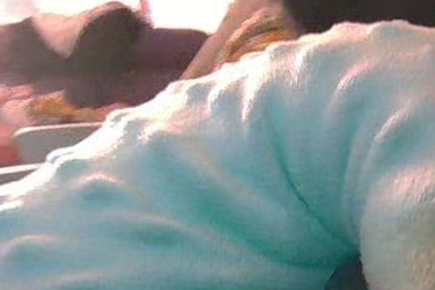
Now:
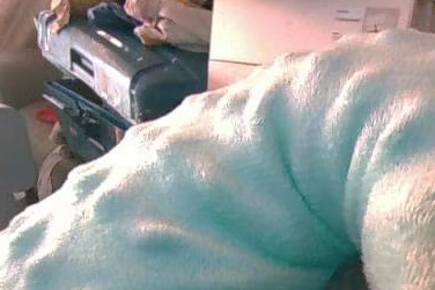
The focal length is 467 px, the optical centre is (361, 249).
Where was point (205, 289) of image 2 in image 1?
moved
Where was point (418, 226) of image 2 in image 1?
moved
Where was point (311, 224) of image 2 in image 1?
moved
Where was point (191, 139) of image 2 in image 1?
moved
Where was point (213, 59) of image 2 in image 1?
hidden
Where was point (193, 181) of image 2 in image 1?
moved
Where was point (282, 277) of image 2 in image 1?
moved
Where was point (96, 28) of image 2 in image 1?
hidden
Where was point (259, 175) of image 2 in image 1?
moved
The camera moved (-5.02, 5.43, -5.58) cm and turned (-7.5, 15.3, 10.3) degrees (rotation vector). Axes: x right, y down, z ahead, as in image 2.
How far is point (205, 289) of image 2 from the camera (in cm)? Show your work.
Same point in image 1: it moved, so can't triangulate
Estimated depth ≈ 9.3 cm
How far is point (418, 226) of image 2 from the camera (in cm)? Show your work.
Same point in image 1: it moved, so can't triangulate
Estimated depth ≈ 6.5 cm
